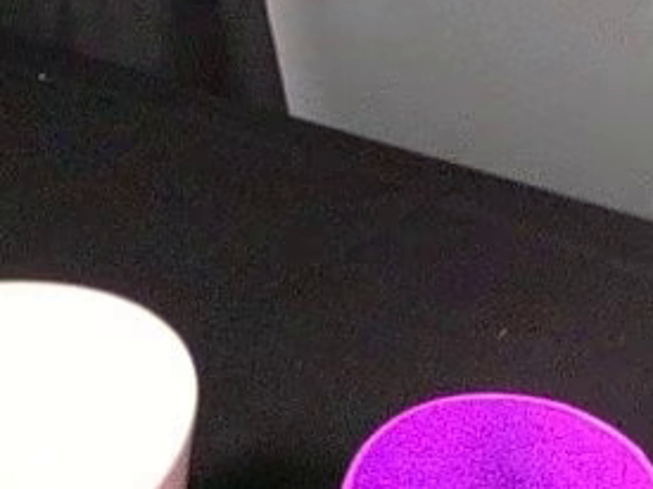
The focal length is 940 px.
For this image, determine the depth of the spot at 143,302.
42.0cm.
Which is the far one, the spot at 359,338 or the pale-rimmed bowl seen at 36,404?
The spot at 359,338.
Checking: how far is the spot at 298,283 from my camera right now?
42.2cm.
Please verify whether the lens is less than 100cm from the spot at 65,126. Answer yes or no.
Yes.
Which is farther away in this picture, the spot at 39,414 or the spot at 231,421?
The spot at 231,421.
